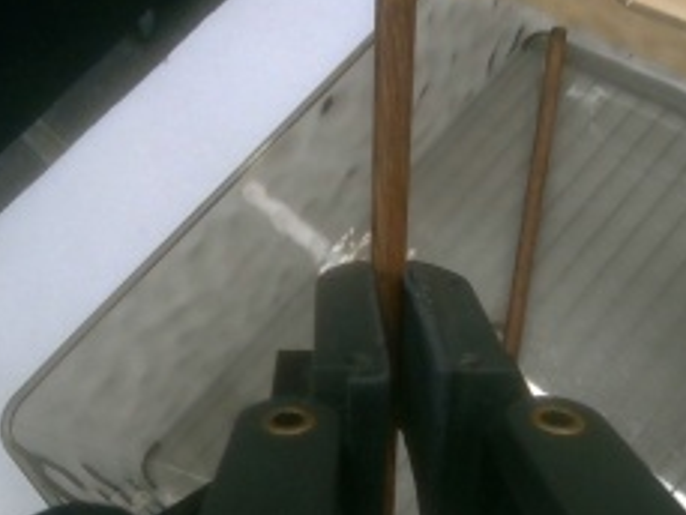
Q1. So is point (94, 250) further from the camera than 52 centimetres, would you say? (Y/N)
A1. N

Q2. Checking: how far is point (322, 432) from point (103, 279)? Roughly is fine. Don't use digits.
A2. twenty-five centimetres

Q3. From the camera's point of view, is point (322, 432) more than 20 centimetres away? (Y/N)
A3. N

Q4. Tell me how far into the scene point (552, 244) sits, measured from the camera. Roughly is fine. Don't use digits.
A4. twenty-five centimetres

Q5. Is point (103, 279) farther from the camera than point (259, 187), or is it the other way around?
A5. point (103, 279)

